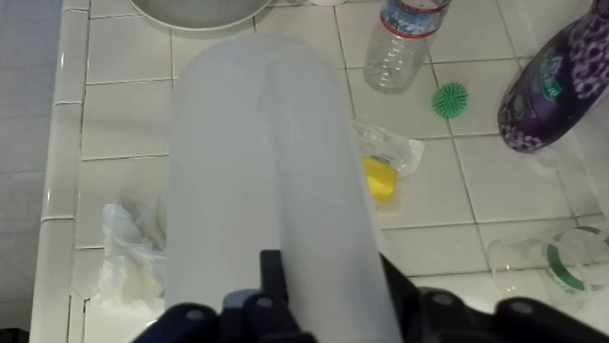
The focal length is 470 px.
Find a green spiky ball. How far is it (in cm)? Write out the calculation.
Position in the image: (449, 100)
Edge pixels: (437, 89), (463, 111)
Size in pixels = sqrt((463 - 437)^2 + (111 - 89)^2) = 34 px
Physical size: about 4.0 cm
Depth = focal length * physical size / size in pixels = 470 * 4.0 / 34 = 55.3 cm
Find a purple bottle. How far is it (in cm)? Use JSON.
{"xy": [548, 90], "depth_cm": 46.9}
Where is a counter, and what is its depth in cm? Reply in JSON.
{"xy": [125, 116], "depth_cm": 57.0}
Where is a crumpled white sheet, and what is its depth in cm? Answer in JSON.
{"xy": [128, 264], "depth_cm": 47.1}
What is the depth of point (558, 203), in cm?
51.7
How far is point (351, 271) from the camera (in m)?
0.145
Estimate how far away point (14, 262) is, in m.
1.547
